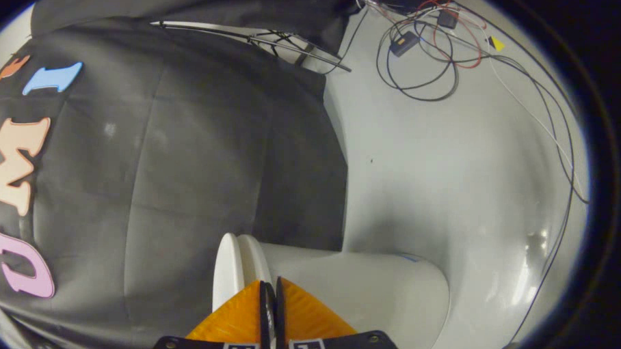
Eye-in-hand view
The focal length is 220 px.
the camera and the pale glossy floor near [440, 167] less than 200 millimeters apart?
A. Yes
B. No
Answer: B
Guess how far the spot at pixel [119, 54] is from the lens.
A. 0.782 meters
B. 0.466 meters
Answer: B
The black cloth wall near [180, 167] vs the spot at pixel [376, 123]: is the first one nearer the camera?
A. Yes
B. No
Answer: A
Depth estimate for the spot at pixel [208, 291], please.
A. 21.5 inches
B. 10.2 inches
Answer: A
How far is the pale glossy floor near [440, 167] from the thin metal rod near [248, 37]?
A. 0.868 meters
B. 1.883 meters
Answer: A
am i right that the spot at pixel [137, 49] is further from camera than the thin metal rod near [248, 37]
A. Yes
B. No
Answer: B
